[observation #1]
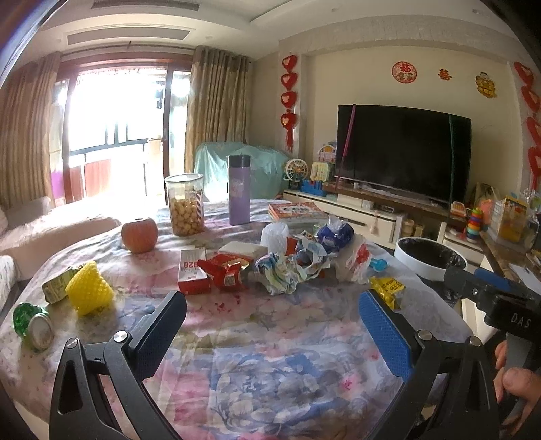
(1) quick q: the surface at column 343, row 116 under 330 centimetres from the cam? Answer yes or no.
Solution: yes
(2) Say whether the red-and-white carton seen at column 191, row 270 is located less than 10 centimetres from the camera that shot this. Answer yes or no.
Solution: no
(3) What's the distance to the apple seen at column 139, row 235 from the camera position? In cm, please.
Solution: Approximately 39.8 centimetres.
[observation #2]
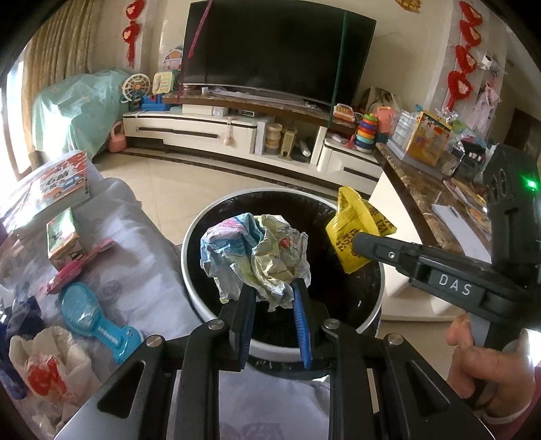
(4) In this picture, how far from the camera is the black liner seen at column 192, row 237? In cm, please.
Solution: The camera is 19.5 centimetres from the black liner seen at column 192, row 237.
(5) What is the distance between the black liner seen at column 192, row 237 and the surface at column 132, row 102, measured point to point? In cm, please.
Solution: Around 164.1 centimetres, point to point.
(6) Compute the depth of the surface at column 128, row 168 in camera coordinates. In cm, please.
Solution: That's 110.0 centimetres.
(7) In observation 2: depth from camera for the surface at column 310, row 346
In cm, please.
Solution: About 6.9 centimetres from the camera.
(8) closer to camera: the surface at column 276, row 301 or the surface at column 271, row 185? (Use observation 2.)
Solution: The closer one is the surface at column 276, row 301.
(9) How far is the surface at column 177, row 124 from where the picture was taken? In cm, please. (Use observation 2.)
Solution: Roughly 110.2 centimetres from the viewpoint.
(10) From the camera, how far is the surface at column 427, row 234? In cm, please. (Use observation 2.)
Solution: Depth: 46.9 centimetres.
